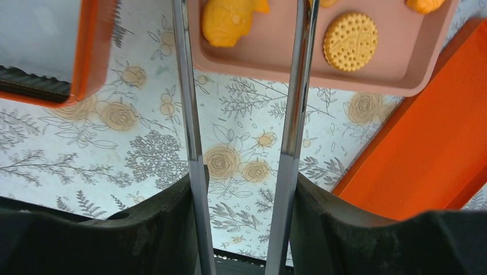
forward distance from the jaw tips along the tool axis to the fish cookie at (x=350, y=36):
0.121m
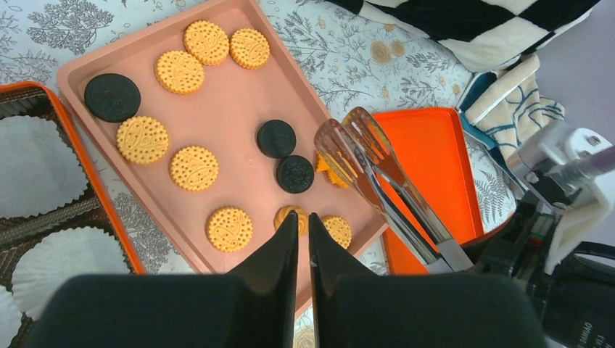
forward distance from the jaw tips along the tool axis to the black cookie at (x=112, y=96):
0.165m
